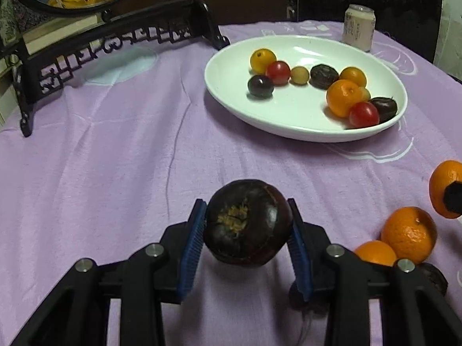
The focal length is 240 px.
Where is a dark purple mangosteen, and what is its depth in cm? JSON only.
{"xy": [247, 226], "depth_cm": 9.5}
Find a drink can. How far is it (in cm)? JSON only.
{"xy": [358, 27], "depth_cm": 39.6}
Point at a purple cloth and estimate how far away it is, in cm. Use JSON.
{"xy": [106, 169], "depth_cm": 21.1}
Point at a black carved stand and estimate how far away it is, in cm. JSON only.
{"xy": [106, 39], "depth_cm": 33.9}
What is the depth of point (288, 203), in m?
0.112
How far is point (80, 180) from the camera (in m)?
0.199
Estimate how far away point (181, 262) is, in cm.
7.4
